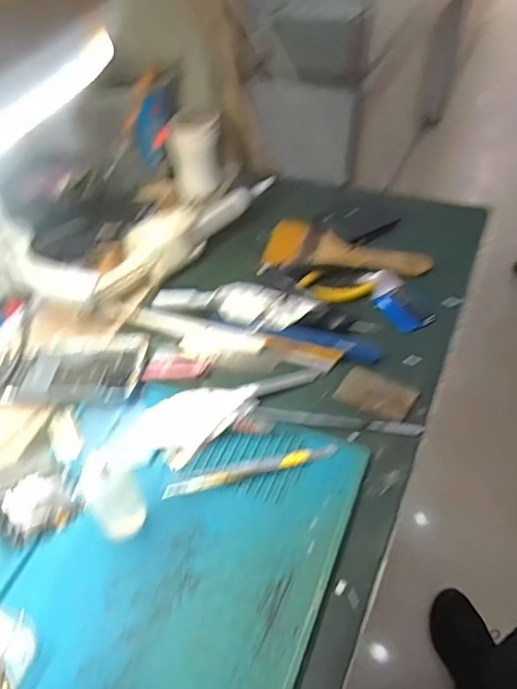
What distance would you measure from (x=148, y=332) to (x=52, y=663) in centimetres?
29.3

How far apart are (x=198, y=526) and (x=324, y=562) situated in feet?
0.310

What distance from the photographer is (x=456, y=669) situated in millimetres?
976

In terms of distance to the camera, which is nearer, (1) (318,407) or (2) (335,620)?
(2) (335,620)

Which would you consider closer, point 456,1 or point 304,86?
point 304,86

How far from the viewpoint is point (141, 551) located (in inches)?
15.02

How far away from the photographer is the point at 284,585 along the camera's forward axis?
36.4 centimetres

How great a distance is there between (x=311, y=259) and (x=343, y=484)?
0.875 feet

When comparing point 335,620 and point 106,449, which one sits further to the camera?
point 106,449

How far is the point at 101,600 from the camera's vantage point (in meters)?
0.357

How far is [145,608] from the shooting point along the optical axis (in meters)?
0.352

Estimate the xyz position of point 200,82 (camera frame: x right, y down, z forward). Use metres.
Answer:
(-0.052, -0.223, 0.511)

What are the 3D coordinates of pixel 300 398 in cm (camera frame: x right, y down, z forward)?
(3.5, 4.8, 48.1)

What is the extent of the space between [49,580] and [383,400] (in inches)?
11.78

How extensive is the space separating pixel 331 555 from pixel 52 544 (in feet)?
0.669

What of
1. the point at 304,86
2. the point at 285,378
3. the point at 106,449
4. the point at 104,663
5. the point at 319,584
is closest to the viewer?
the point at 104,663

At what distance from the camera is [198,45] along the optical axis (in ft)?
1.625

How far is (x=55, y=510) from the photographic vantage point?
15.77 inches

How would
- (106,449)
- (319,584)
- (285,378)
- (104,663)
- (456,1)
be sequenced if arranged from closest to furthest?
(104,663) < (319,584) < (106,449) < (285,378) < (456,1)

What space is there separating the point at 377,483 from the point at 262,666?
16.0cm

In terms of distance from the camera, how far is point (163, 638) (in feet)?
1.111

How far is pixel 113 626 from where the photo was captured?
0.344 metres

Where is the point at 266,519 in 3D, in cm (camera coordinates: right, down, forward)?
(0.6, 13.0, 40.0)
